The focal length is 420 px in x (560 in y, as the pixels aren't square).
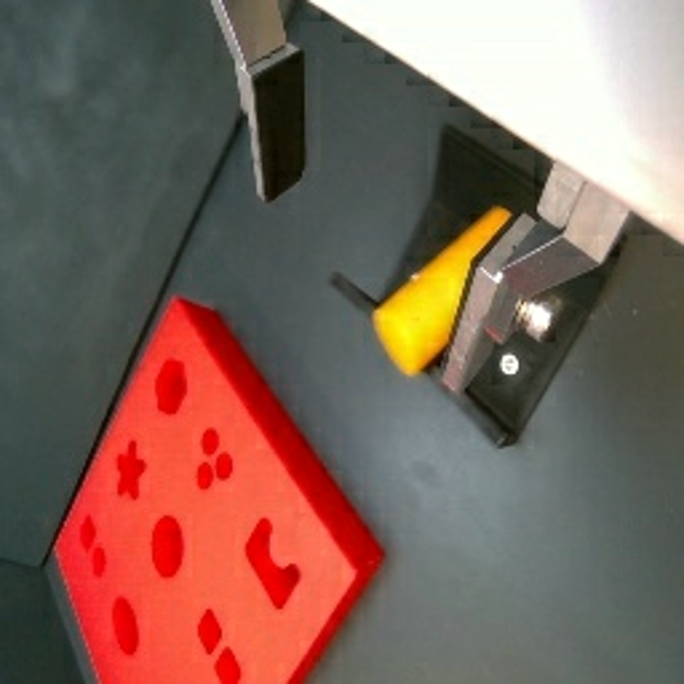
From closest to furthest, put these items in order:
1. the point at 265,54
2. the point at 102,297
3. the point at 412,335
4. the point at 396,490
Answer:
1. the point at 265,54
2. the point at 412,335
3. the point at 396,490
4. the point at 102,297

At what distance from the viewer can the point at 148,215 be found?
411mm

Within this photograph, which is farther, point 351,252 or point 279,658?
point 351,252

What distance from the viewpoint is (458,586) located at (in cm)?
27.3

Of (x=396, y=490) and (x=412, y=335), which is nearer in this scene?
(x=412, y=335)

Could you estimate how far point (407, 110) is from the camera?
0.328 meters

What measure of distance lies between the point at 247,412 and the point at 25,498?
328mm

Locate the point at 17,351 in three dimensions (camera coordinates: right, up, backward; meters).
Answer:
(-0.319, -0.005, -0.417)

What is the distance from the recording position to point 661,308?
0.778ft

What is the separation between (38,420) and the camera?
0.439m

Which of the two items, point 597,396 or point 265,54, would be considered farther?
point 597,396

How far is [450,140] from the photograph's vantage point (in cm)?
27.2

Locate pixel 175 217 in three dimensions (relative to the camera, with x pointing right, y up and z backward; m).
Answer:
(-0.159, 0.095, -0.416)

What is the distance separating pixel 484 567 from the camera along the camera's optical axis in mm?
267

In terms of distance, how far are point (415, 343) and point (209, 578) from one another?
20.6cm

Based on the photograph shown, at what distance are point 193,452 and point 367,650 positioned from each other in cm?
17.0

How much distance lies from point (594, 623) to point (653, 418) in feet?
0.308

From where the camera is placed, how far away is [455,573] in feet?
0.901

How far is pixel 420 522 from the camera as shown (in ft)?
0.948

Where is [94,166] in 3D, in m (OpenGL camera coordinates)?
(-0.225, 0.125, -0.389)

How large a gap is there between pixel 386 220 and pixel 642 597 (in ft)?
0.788

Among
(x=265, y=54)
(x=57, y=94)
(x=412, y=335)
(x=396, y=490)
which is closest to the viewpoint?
(x=265, y=54)

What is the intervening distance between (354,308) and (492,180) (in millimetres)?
123
